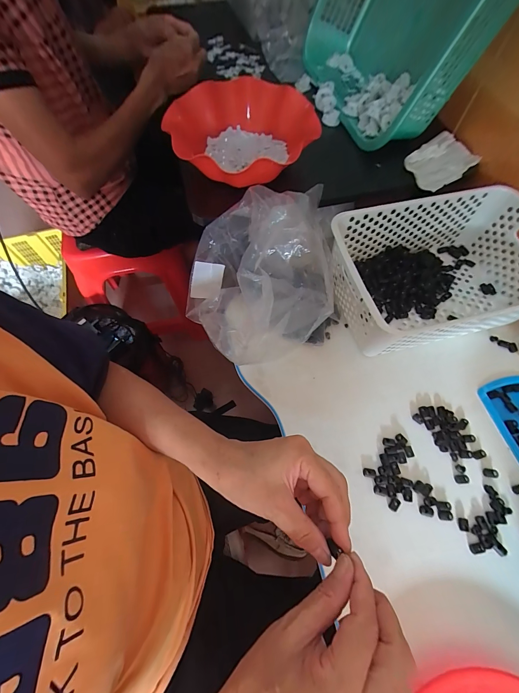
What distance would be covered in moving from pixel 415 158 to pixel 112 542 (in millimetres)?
698

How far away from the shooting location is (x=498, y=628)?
0.318 meters

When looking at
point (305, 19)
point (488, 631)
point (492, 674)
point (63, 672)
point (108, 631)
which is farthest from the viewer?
point (305, 19)

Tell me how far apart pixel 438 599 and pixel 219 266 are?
51.4cm

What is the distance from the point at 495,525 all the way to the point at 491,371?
219mm

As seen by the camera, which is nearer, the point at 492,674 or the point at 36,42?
the point at 492,674

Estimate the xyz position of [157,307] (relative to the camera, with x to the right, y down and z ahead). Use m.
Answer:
(-0.474, -0.183, 1.346)

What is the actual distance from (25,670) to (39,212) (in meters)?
0.838

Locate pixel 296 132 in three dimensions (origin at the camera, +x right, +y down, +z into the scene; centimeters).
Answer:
(6.9, -39.7, 54.1)

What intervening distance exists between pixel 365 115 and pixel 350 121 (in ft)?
0.140

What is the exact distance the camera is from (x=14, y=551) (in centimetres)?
17.0

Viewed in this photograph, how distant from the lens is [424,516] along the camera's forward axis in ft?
1.190

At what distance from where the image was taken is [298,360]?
450mm

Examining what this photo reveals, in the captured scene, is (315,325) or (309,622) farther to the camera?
(315,325)

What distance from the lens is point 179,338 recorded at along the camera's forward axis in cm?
109.4

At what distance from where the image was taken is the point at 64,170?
1.757 feet

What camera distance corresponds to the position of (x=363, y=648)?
0.170m

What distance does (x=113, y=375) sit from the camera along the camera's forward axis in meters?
0.346

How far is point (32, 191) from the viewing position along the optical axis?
0.665 m

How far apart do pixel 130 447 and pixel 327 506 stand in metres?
0.190

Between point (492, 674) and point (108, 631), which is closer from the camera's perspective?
point (108, 631)

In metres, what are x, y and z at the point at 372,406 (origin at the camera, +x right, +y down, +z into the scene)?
(0.165, 0.088, 0.425)

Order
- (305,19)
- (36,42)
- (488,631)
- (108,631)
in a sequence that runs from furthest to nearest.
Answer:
(305,19), (36,42), (488,631), (108,631)
